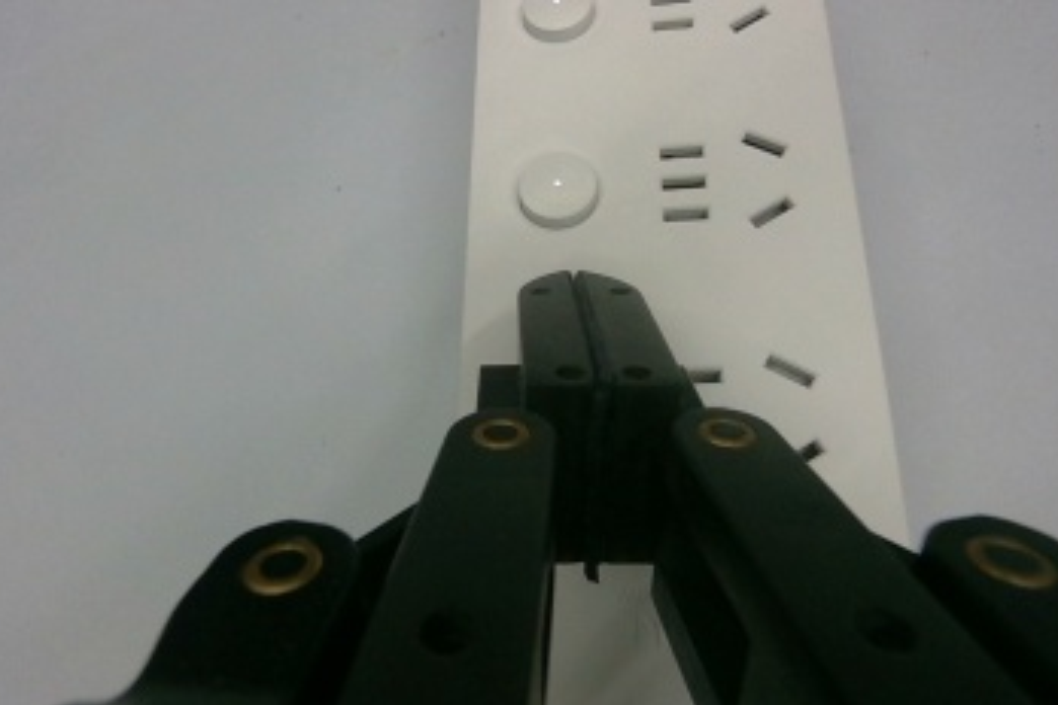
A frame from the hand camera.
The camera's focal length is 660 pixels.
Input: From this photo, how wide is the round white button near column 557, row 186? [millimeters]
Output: My estimate is 15 millimeters.
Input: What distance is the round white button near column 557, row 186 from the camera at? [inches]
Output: Somewhere near 5 inches.
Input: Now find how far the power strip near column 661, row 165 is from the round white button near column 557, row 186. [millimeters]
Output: About 20 millimeters, straight-line.
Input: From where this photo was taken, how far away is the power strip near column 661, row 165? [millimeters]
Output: The camera is 124 millimeters from the power strip near column 661, row 165.
